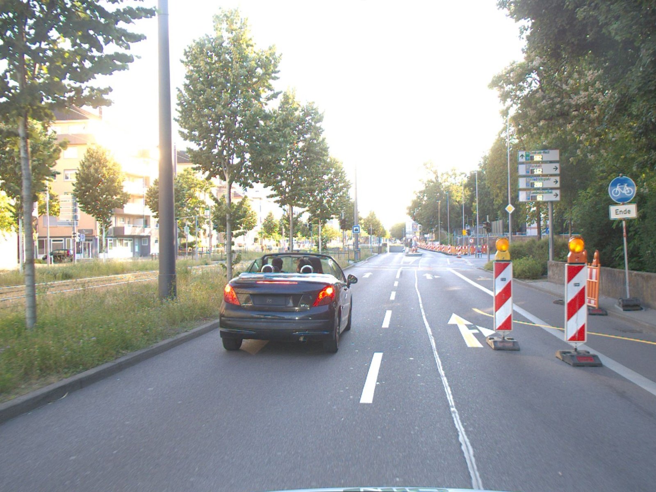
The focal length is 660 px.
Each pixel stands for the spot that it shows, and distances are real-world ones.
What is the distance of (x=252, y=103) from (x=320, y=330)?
10.5 meters

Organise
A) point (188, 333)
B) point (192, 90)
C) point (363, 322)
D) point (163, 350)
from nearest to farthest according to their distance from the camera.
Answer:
1. point (163, 350)
2. point (188, 333)
3. point (363, 322)
4. point (192, 90)

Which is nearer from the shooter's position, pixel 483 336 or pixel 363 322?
pixel 483 336

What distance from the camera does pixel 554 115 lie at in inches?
906

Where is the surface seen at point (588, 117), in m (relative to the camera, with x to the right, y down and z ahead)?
(9.68, -4.56, 24.20)

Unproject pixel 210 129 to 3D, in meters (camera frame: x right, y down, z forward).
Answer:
(-3.06, -2.91, 17.49)

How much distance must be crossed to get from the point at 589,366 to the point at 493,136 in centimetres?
3357

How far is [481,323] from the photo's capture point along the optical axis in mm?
13017

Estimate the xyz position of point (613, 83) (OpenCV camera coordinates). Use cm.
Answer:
(622, -338, 1410)

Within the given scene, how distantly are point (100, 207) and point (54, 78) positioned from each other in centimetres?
3192

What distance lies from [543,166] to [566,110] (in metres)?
6.19

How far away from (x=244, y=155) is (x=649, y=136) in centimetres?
1072

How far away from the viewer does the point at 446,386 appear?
7.16 meters

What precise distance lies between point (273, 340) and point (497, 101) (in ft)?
58.0

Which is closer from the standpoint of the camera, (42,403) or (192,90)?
(42,403)

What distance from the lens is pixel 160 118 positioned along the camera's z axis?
1367 centimetres

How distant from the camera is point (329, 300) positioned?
29.4 feet

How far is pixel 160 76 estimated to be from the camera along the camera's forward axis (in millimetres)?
13671

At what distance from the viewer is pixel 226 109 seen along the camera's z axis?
56.4 feet

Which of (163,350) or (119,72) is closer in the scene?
(119,72)

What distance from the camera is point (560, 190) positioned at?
31926mm

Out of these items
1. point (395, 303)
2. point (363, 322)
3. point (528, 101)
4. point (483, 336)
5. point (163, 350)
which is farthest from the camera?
point (528, 101)

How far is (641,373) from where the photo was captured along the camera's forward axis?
7912 mm
